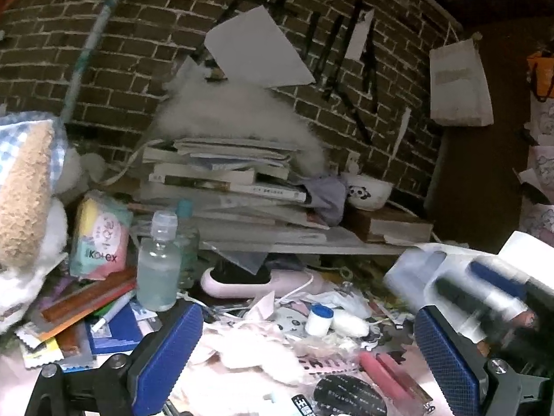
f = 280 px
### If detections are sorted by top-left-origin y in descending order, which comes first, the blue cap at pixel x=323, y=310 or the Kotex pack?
the blue cap

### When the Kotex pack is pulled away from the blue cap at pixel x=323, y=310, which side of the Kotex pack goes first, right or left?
left

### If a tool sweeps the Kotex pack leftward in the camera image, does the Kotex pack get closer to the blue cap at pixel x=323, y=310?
no

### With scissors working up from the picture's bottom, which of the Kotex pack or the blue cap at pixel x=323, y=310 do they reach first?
the blue cap

